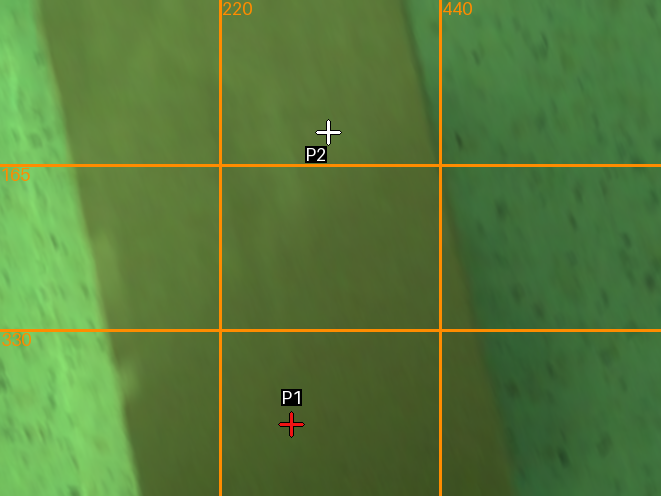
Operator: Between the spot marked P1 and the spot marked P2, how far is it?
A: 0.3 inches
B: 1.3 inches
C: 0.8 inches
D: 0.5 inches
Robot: B: 1.3 inches
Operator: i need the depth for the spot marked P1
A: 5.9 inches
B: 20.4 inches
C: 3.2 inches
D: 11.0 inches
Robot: C: 3.2 inches
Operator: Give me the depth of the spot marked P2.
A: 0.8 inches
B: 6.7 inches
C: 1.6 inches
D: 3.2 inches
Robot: D: 3.2 inches
